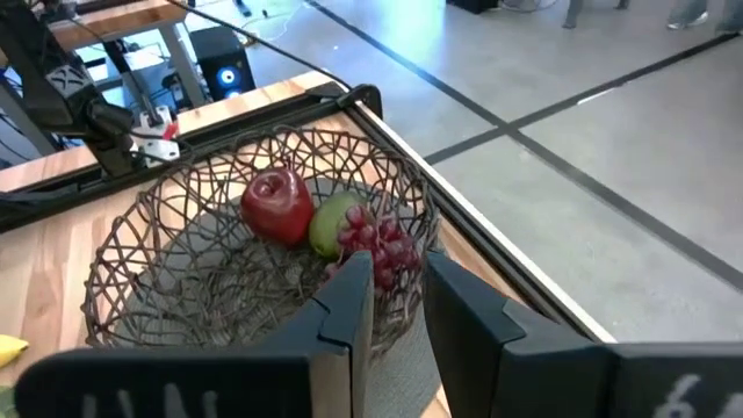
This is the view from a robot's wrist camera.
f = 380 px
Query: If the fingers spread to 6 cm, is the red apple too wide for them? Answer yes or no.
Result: Yes
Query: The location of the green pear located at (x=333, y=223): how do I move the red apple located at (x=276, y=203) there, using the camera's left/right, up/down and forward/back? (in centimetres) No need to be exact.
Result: Right by 6 cm, then down by 2 cm, then back by 0 cm
